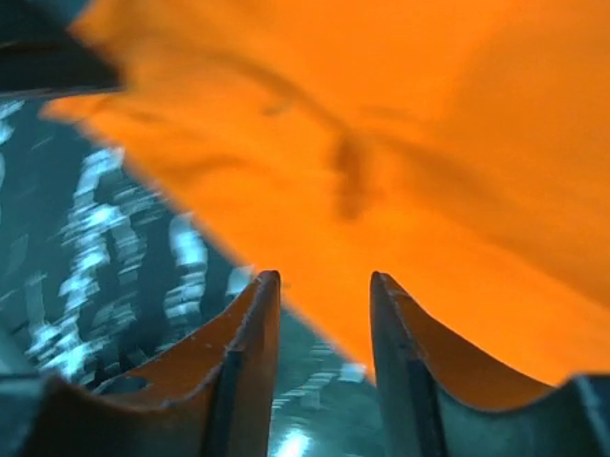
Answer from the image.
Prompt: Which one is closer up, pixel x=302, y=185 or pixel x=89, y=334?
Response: Pixel x=302, y=185.

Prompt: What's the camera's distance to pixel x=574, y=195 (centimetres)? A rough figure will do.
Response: 21 cm.

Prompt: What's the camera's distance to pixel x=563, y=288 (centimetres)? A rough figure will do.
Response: About 22 cm.

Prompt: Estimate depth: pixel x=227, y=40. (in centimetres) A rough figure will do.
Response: The camera is 29 cm from pixel x=227, y=40.

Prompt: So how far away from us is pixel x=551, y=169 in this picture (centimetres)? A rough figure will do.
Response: About 22 cm.

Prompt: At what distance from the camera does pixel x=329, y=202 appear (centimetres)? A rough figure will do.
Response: 27 cm from the camera.

